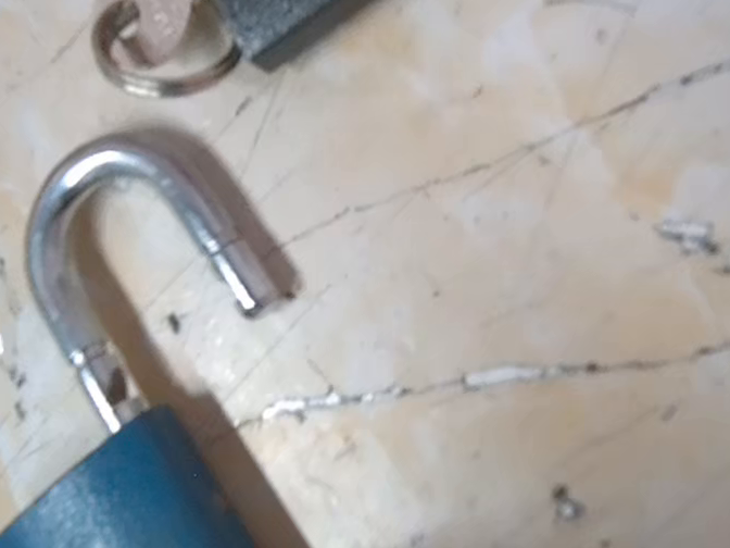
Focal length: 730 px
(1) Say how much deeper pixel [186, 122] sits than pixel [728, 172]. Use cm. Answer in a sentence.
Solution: Along the depth axis, pixel [186, 122] lies beyond pixel [728, 172] by 2.3 cm.
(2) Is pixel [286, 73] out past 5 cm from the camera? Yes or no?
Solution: yes
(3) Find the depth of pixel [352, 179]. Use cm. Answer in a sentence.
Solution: The image puts pixel [352, 179] at a depth of 10.0 cm.
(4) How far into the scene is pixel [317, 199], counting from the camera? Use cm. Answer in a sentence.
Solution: From where the picture was taken, pixel [317, 199] is about 10.1 cm away.
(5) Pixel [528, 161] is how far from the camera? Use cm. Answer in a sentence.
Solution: The range from the camera to pixel [528, 161] is 9.2 cm.
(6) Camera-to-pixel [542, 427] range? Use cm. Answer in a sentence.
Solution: The distance from the camera to pixel [542, 427] is 9.2 cm.
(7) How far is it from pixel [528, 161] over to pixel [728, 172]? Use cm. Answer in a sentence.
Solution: The direct distance between pixel [528, 161] and pixel [728, 172] works out to 2.2 cm.
